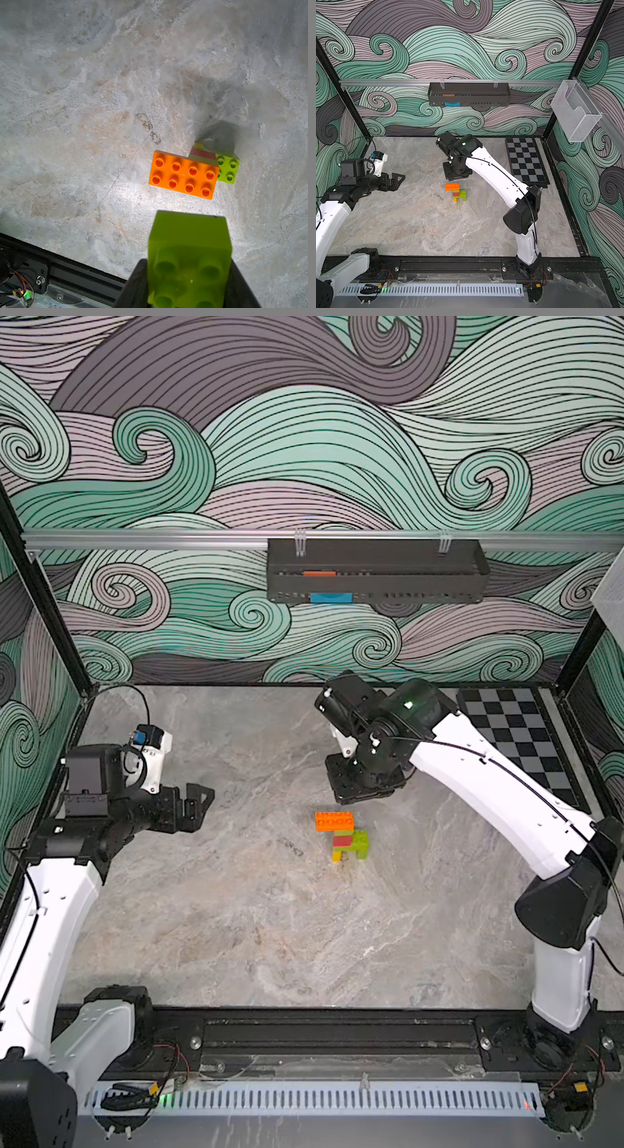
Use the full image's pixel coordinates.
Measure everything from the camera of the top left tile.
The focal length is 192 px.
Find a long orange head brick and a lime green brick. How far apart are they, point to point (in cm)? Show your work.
Long orange head brick: pixel (183, 175), depth ≈ 19.4 cm
Lime green brick: pixel (188, 241), depth ≈ 7.1 cm
Difference across the image ≈ 1.3 cm
Depth difference = 19.4 - 7.1 = 12.3 cm
Total distance = √(difference across the image² + depth difference²) = √(1.3² + 12.3²) = 12.4 cm
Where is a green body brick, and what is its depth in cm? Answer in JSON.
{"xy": [227, 169], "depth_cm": 24.7}
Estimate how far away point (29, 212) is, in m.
0.357
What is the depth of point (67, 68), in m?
0.296
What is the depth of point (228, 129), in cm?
29.7
